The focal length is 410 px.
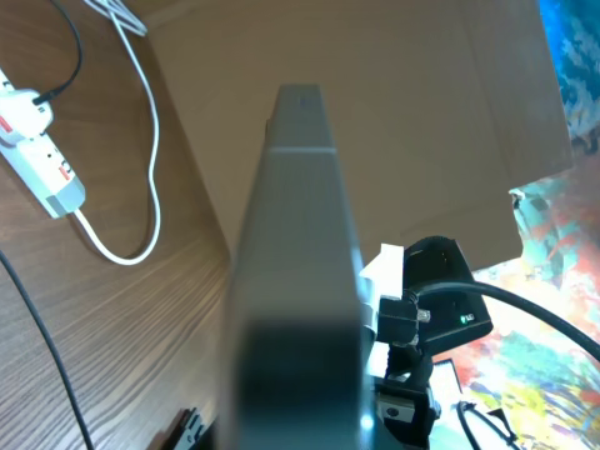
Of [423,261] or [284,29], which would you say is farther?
[284,29]

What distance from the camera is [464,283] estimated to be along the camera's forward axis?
22.5 centimetres

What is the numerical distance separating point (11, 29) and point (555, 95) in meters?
0.94

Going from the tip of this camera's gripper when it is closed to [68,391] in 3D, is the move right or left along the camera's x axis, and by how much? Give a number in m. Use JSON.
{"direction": "left", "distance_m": 0.261}

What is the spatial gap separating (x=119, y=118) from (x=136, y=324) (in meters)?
0.36

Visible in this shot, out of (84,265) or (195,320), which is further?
(195,320)

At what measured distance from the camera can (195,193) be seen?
0.90 metres

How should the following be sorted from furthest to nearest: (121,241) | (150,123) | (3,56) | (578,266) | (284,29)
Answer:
(578,266)
(284,29)
(150,123)
(121,241)
(3,56)

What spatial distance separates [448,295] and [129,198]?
0.57 meters

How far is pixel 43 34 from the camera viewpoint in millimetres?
580

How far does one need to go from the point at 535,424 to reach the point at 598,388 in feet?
1.38

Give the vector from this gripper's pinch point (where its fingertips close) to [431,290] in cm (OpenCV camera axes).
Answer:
(7.4, 0.2, 12.9)

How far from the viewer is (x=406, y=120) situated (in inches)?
34.12

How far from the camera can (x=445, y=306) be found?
24.1 centimetres

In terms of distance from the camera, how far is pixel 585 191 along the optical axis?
2.20 meters

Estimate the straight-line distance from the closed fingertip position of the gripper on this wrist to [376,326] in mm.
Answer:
71

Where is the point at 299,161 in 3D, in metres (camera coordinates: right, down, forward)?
(0.000, -0.012, 0.074)

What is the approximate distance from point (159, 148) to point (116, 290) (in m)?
0.34

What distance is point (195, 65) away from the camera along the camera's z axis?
0.90 meters

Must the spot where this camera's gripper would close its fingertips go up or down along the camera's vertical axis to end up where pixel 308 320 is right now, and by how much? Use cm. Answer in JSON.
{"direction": "up", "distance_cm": 2.3}

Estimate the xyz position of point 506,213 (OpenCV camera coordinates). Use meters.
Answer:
(0.454, -0.026, 0.884)

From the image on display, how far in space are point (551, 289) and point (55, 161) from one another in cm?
257.3

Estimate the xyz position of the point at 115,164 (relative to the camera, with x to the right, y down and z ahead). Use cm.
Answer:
(-29.9, -9.8, 65.6)

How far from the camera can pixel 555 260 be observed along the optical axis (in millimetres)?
2292

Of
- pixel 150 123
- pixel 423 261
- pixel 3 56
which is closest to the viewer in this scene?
pixel 423 261

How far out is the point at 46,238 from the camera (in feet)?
1.60

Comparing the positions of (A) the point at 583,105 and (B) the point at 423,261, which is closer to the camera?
(B) the point at 423,261
